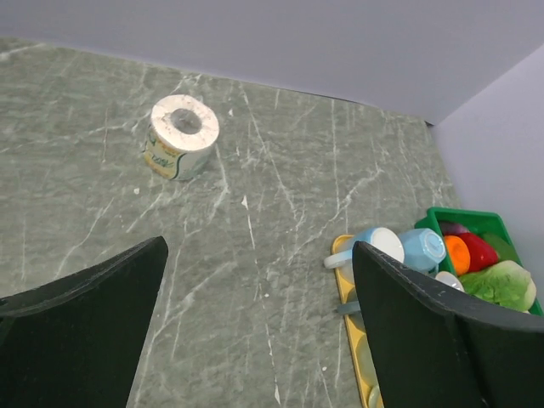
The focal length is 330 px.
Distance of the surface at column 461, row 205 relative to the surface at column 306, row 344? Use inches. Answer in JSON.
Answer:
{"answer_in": 24.8}
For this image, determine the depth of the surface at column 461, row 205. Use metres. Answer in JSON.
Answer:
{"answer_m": 0.889}
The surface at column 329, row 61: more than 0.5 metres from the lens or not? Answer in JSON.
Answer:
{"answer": true}
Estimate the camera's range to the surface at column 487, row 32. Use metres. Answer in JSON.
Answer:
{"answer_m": 0.690}
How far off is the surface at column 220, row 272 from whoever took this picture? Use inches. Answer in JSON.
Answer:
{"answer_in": 20.0}
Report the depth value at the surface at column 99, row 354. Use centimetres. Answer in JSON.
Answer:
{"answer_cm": 9.4}
